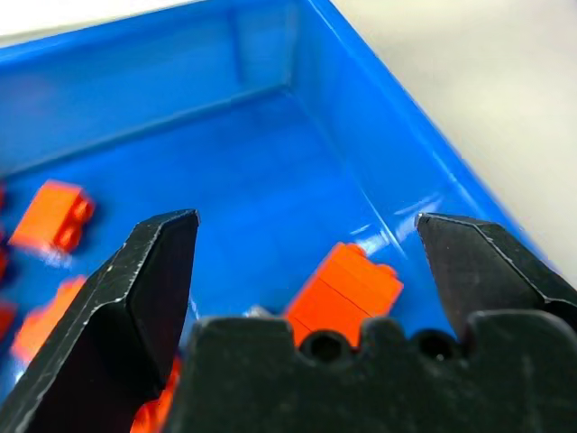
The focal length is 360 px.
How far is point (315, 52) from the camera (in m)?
0.186
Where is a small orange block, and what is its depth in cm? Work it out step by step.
Location: (55, 216)
Edge pixels: (39, 250), (72, 185)
Apparent size = √((72 - 39)² + (250 - 185)²) = 73 px
Actual size ≈ 3.5 cm
Depth = focal length · actual size / apparent size = 360 · 3.5 / 73 = 17.3 cm
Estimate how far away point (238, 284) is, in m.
0.163
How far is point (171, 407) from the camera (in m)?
0.044
